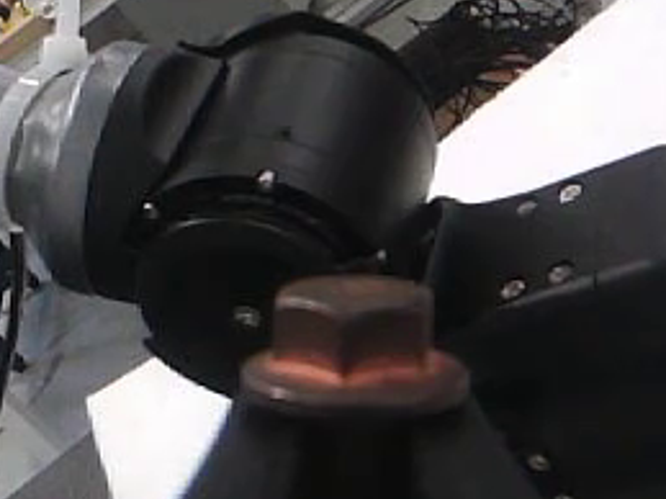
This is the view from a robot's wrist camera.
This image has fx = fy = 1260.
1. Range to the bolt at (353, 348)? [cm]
10.6 cm
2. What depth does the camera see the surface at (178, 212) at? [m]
0.280 m
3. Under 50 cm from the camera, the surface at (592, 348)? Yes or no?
yes
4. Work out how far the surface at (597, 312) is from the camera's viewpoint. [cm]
24.6 cm
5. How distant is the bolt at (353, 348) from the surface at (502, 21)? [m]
2.092 m
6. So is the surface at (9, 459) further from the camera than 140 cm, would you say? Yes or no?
yes
